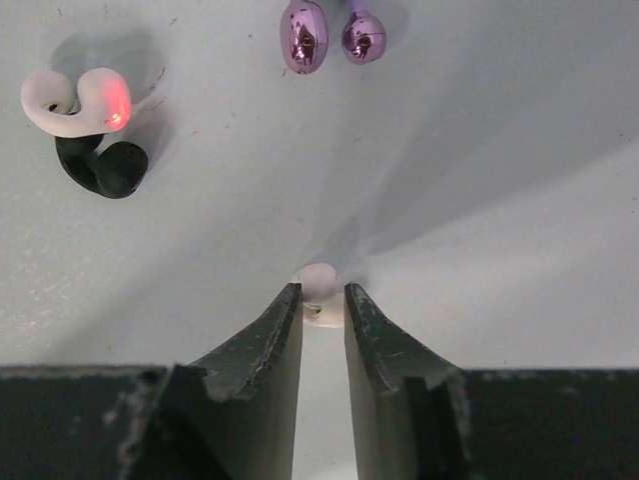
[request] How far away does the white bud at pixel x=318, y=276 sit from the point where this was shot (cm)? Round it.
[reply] 16 cm
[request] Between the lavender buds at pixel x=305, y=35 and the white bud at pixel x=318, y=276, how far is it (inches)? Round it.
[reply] 3 in
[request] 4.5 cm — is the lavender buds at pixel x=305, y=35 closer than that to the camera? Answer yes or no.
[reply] no
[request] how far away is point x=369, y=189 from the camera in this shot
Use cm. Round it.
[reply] 15 cm
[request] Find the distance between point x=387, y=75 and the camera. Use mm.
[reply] 130 mm
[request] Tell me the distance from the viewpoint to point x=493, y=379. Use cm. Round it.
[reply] 3 cm
